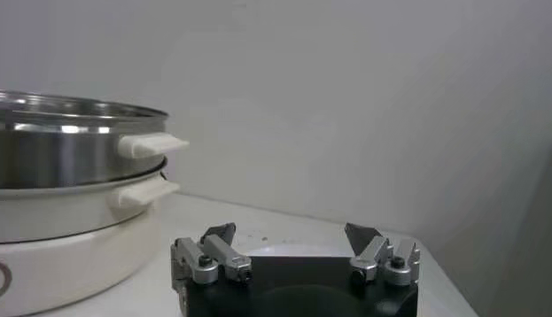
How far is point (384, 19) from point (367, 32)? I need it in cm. 4.2 centimeters
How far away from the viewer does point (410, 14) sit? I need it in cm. 59.0 centimeters
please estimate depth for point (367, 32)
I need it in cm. 60.7 centimeters
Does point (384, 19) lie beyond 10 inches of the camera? yes
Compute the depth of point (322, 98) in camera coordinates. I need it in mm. 648 millimeters
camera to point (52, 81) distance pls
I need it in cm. 75.4 centimeters
